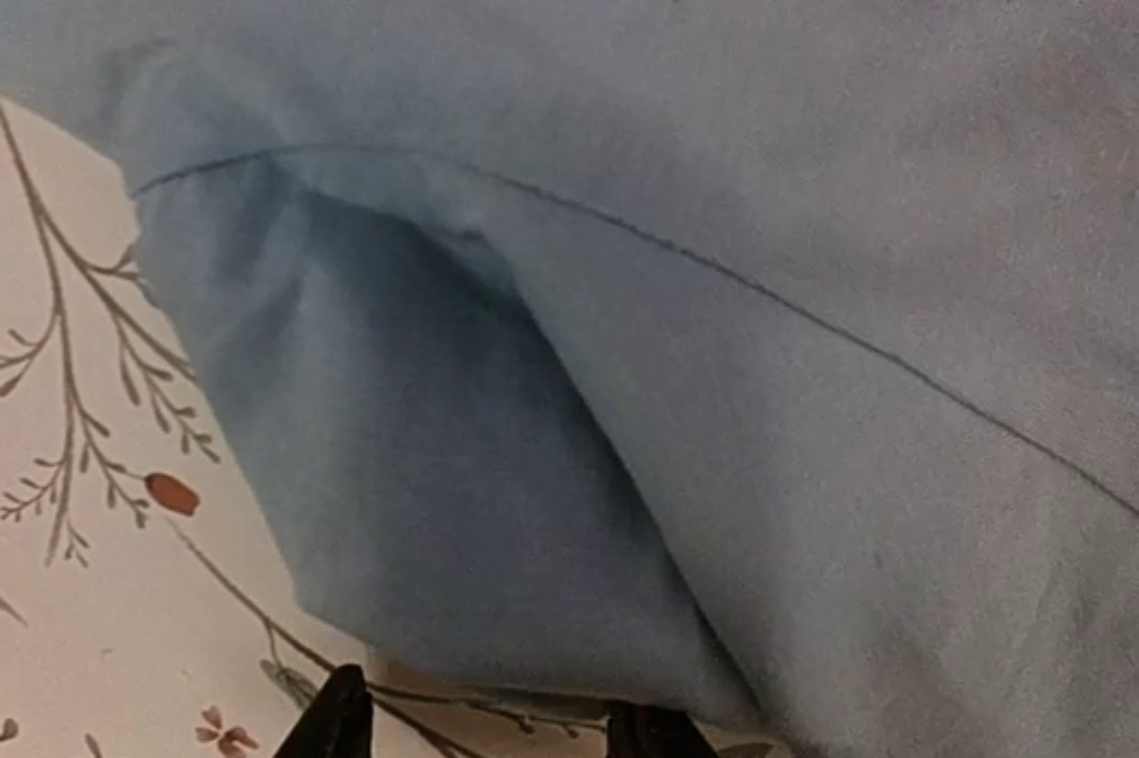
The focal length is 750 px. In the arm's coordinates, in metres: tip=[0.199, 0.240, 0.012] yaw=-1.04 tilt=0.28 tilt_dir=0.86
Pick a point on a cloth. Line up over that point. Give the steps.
Cloth: at (653, 185)
Going straight down, the gripper lands at: (489, 693)
Error right in the picture ~ 0.021 m
Error up in the picture ~ 0.067 m
Picture right, in the arm's axes = (cos(yaw), sin(yaw)) = (cos(-1.04), sin(-1.04)) = (0.506, -0.862)
Picture up, in the arm's axes = (-sin(yaw), cos(yaw)) = (0.862, 0.506)
Move = error right * picture right + error up * picture up = 0.021 * (0.506, -0.862) + 0.067 * (0.862, 0.506) = (0.068, 0.016) m
Goal = tip + move = (0.199, 0.240) + (0.068, 0.016) = (0.267, 0.256) m
Distance to move = sqrt(0.068**2 + 0.016**2) = 0.070 m
Lined up to begin with (within 0.02 m)? 0.070 >= 0.02, so no
